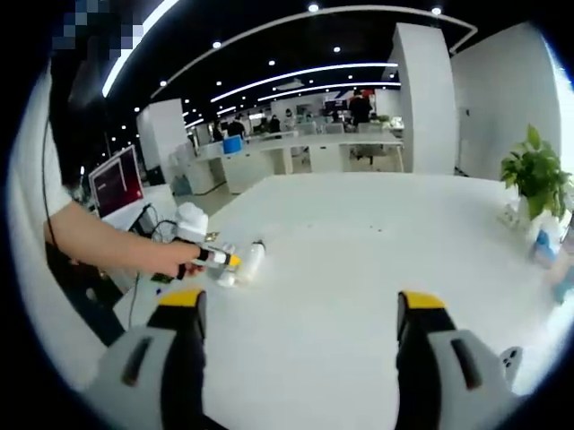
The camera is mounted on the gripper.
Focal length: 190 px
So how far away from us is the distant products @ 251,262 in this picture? about 17.6 inches
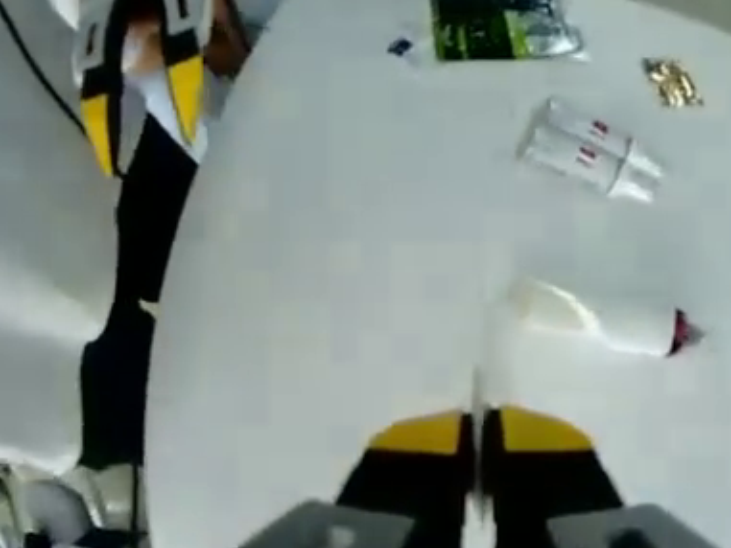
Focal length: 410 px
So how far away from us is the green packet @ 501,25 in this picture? about 13.6 inches
